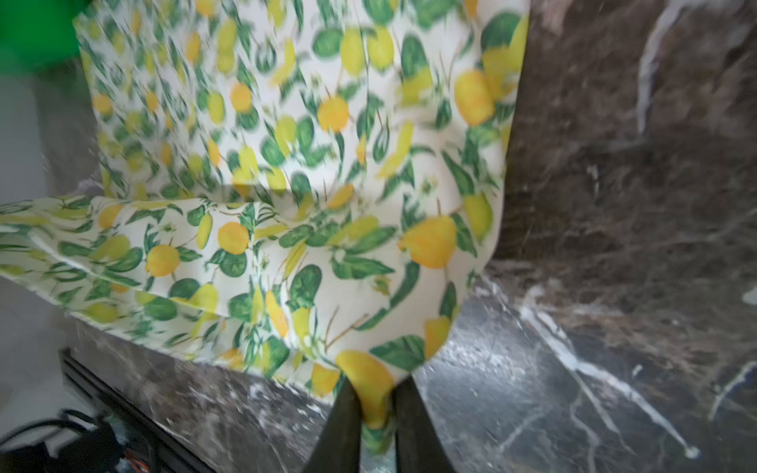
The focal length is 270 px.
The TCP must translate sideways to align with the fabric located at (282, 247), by 5.2cm left.
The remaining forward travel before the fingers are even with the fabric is 6.8cm.
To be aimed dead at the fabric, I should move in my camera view up.
